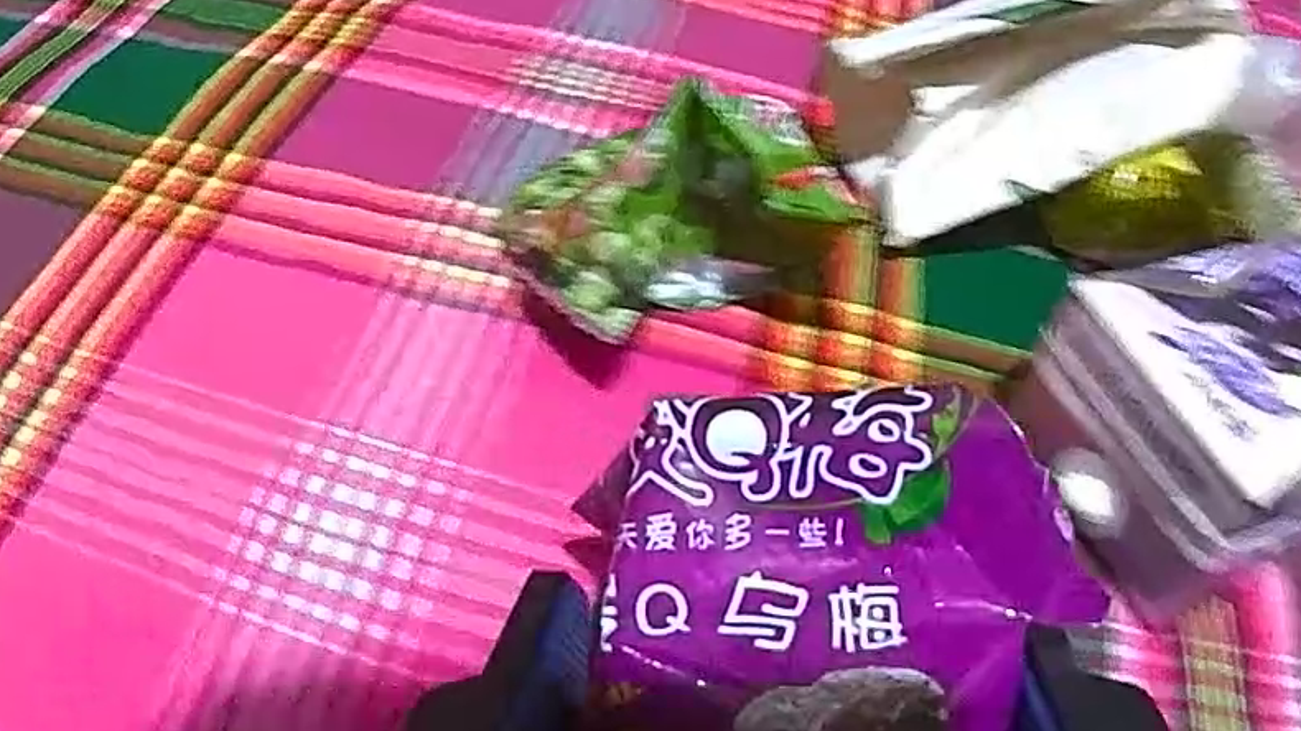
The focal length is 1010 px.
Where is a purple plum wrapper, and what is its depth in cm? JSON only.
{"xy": [830, 573], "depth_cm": 10.2}
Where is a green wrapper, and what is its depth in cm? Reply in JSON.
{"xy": [702, 209], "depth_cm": 17.1}
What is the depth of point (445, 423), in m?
0.159
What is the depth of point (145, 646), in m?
0.118
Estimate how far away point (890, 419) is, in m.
0.106
